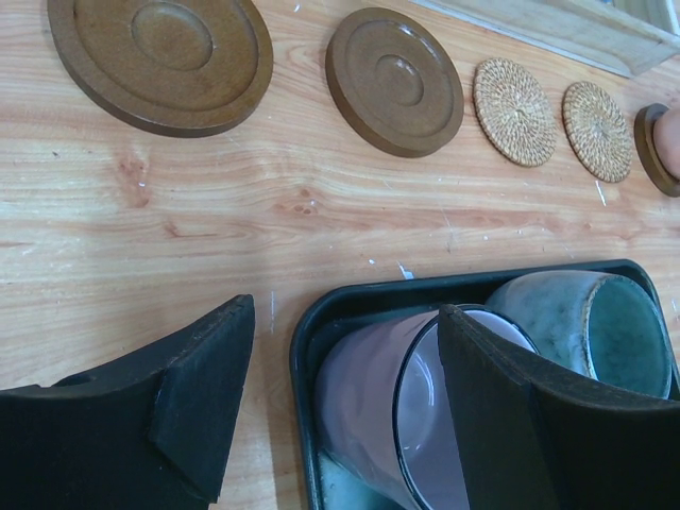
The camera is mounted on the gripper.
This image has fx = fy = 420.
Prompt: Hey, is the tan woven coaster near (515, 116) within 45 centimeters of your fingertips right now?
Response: Yes.

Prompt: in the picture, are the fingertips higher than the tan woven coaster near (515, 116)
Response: No.

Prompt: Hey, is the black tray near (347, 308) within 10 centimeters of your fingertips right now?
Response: Yes.

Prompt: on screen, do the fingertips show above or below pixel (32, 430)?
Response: Above.

